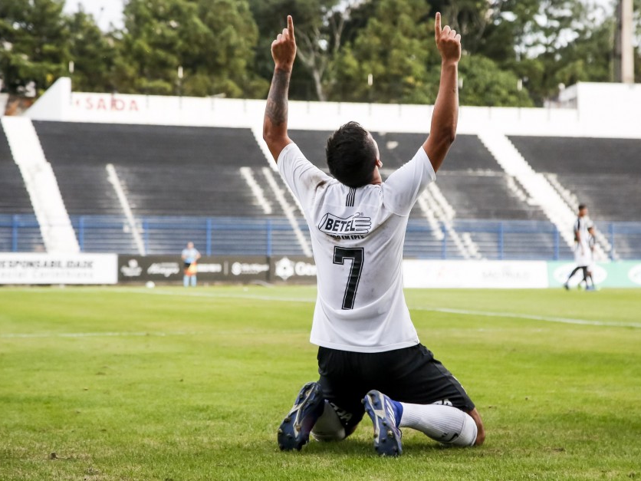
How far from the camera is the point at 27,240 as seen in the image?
37387 millimetres

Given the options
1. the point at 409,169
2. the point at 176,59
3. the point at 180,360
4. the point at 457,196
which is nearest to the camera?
the point at 409,169

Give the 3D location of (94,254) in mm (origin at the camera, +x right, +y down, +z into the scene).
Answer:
(-7412, 453, 34196)

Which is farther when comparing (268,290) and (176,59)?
(176,59)

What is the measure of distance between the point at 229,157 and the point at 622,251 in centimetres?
1806

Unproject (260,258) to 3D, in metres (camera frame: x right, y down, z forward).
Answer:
(-2.09, 0.64, 36.16)

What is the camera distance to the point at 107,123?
5120 centimetres

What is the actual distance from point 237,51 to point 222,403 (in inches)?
2572

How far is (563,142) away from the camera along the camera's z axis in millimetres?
54142

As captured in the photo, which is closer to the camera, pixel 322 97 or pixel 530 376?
pixel 530 376

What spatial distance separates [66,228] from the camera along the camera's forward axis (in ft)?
123

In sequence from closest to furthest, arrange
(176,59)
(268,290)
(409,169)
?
(409,169)
(268,290)
(176,59)

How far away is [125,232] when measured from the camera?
129ft

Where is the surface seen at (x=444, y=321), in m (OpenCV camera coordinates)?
(1.94, 1.26, 16.36)

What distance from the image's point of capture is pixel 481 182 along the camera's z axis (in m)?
46.7

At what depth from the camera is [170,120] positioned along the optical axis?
5345 centimetres

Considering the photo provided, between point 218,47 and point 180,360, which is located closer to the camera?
point 180,360

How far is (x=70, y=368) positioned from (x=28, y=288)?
22735 millimetres

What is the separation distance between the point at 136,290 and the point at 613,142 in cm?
3315

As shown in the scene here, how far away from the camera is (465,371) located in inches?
373

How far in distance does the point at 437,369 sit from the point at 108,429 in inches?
80.2

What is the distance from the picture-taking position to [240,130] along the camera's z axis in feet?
172

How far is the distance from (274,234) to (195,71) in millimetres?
33558
